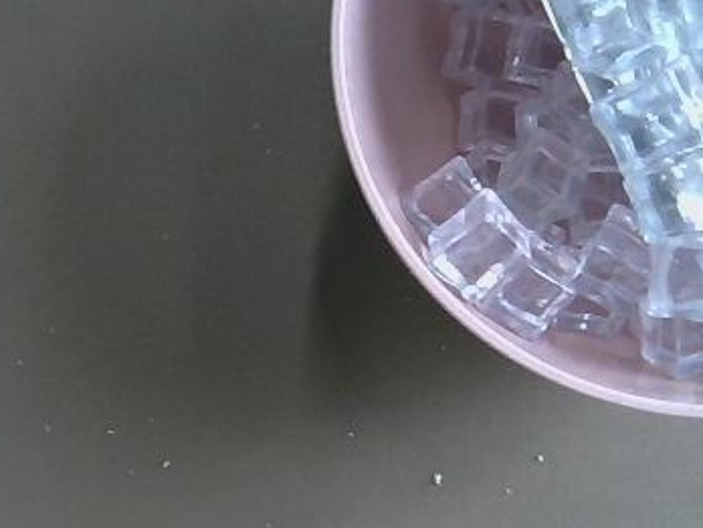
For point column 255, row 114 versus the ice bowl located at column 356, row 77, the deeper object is point column 255, row 114.
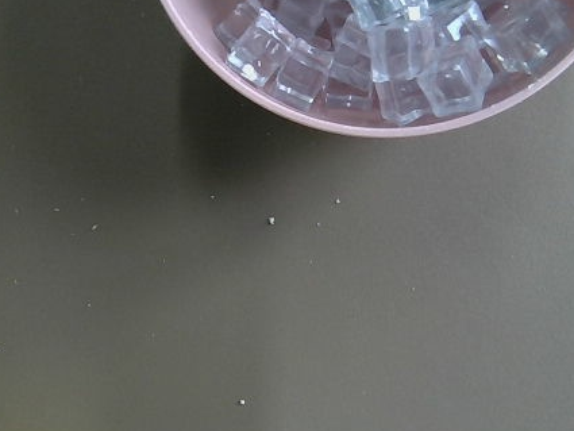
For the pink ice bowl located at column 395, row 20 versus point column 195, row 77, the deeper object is point column 195, row 77.
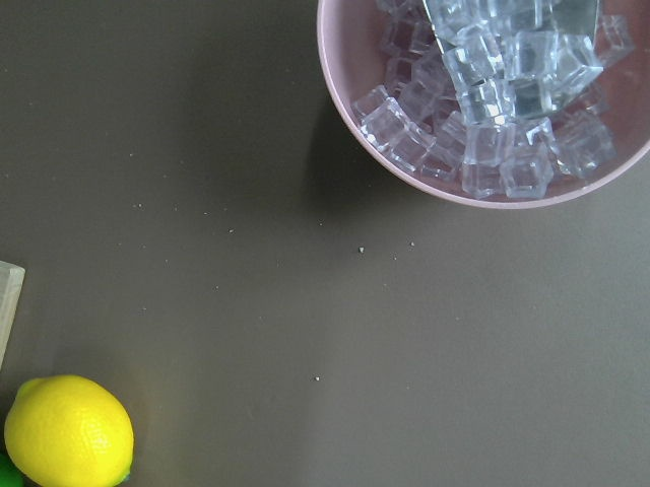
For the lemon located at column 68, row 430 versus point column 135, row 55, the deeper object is point column 135, row 55.
